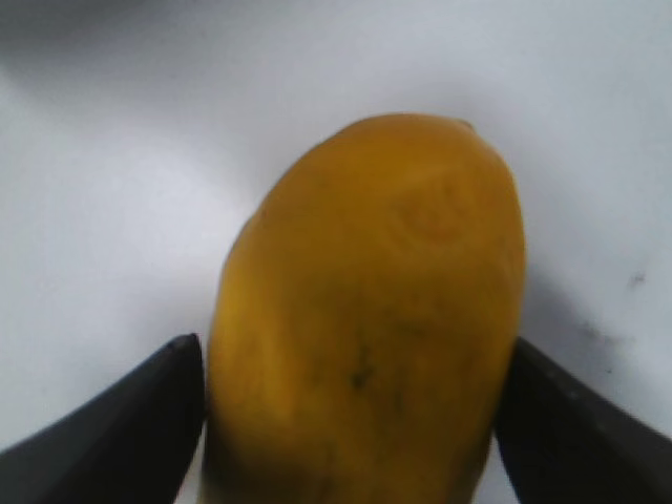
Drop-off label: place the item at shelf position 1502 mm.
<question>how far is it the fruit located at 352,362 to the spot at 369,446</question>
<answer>Around 0.5 inches, point to point.</answer>
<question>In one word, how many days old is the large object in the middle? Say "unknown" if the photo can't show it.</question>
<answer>Unknown</answer>
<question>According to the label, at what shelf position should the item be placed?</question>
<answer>The item should be placed at shelf position 1502 mm.</answer>
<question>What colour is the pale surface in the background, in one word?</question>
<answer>White</answer>
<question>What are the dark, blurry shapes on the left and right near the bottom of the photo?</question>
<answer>Gripper fingers</answer>
